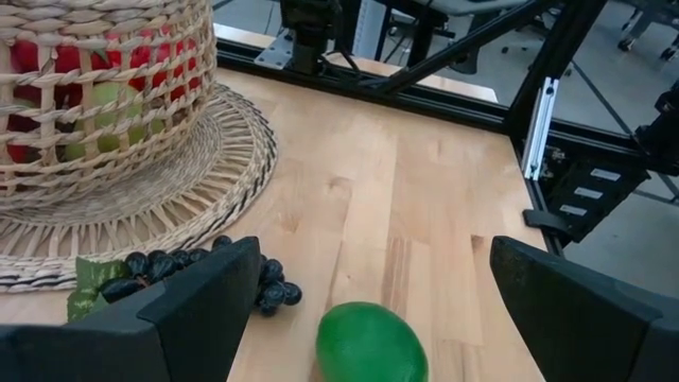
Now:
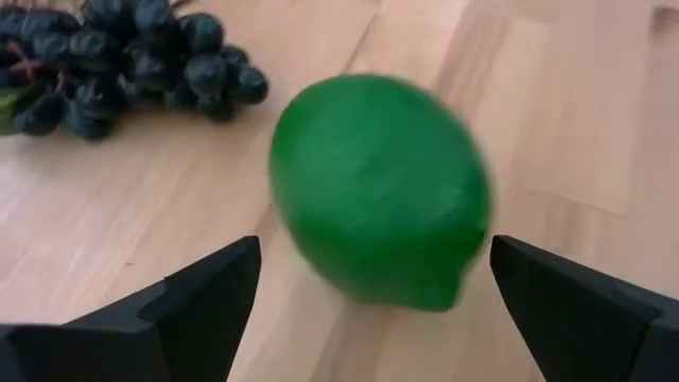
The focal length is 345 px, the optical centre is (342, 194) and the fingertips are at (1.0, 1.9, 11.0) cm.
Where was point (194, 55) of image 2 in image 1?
[270, 283]
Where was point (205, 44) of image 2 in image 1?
[274, 277]
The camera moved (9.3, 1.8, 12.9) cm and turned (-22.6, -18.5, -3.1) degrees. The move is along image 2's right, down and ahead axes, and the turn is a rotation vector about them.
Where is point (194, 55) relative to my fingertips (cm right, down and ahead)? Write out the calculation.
Match in image 1: (270, 283)
Lens distortion: small
With the camera's turn undone = (270, 283) rotated by (22.6, 18.5, 3.1) degrees = (383, 142)
Shift in x = 383 - 194 = 189 px
Pixels from centre = 383 - 342 = 41 px
Depth = (focal length × move right - pixels from centre × move ahead) / shift = (345 × 9.3 - 41 × 12.9) / 189 = (3208.5 - 528.9) / 189 = 2679.6 / 189 = 14.2 cm
Right of the camera = (x - centre x) × depth / focal length = (194 - 342) × 14.2 / 345 = -6.1 cm
Down from the camera = (y - centre y) × depth / focal length = (55 - 194) × 14.2 / 345 = -5.7 cm
From the fingertips = (right, down, depth) - fingertips = (-6.1, -5.7, 14.2) - (1.0, 1.9, 11.0) = (-7.1, -7.6, 3.2) cm
Is that point where the fingertips would close? no
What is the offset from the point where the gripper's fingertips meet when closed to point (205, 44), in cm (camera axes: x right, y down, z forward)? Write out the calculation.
Match in image 1: (274, 277)
Lens distortion: small
With the camera's turn undone = (274, 277) rotated by (22.6, 18.5, 3.1) degrees = (388, 137)
Shift in x = 388 - 205 = 183 px
Pixels from centre = 388 - 342 = 46 px
Depth = (focal length × move right - pixels from centre × move ahead) / shift = (345 × 9.3 - 46 × 12.9) / 183 = (3208.5 - 593.4) / 183 = 2615.1 / 183 = 14.3 cm
Right of the camera = (x - centre x) × depth / focal length = (205 - 342) × 14.3 / 345 = -5.7 cm
Down from the camera = (y - centre y) × depth / focal length = (44 - 194) × 14.3 / 345 = -6.2 cm
From the fingertips = (right, down, depth) - fingertips = (-5.7, -6.2, 14.3) - (1.0, 1.9, 11.0) = (-6.7, -8.1, 3.3) cm
Is that point where the fingertips would close? no
